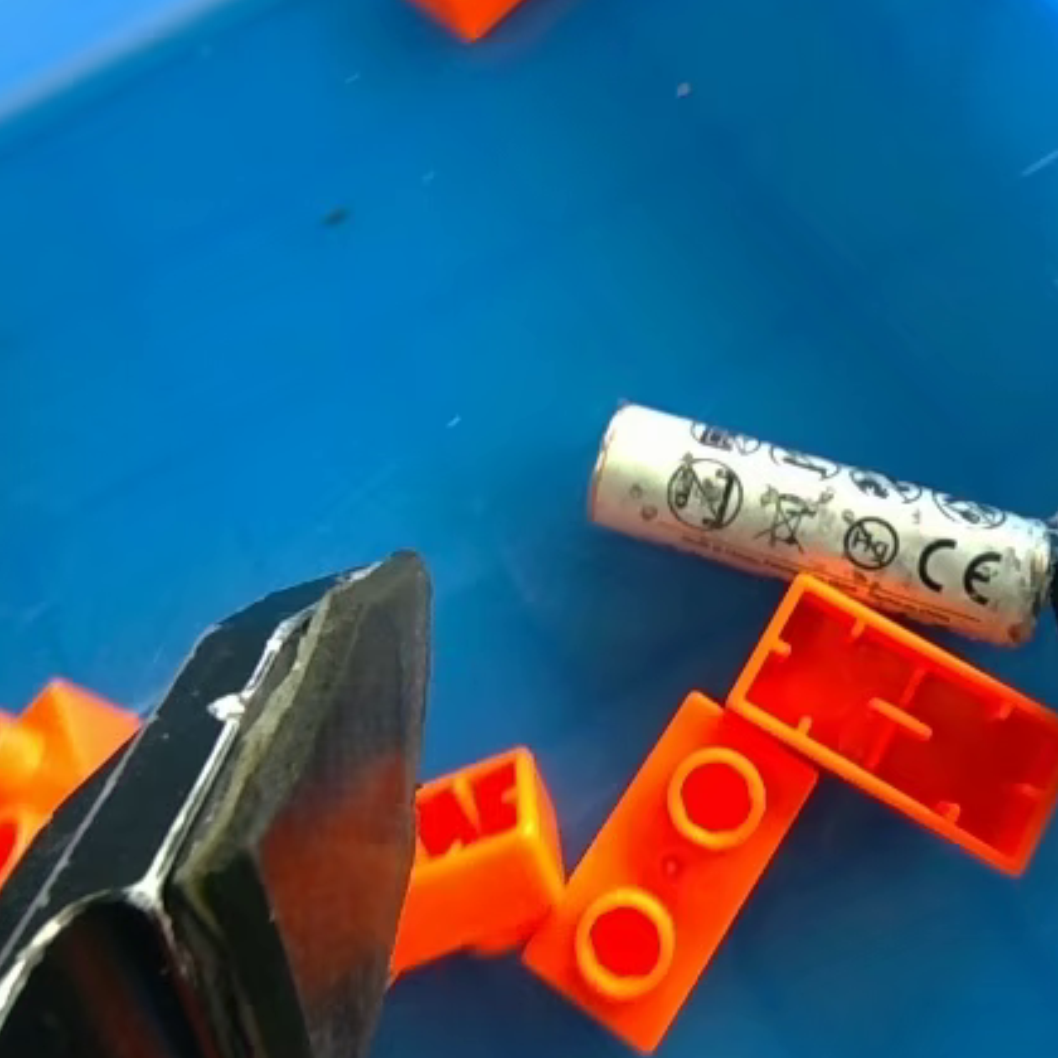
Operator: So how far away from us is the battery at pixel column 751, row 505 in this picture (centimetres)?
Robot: Around 10.4 centimetres.
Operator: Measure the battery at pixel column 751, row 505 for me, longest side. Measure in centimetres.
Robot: Around 4.8 centimetres.
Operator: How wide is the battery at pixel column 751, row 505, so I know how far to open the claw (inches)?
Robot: Around 0.5 inches.
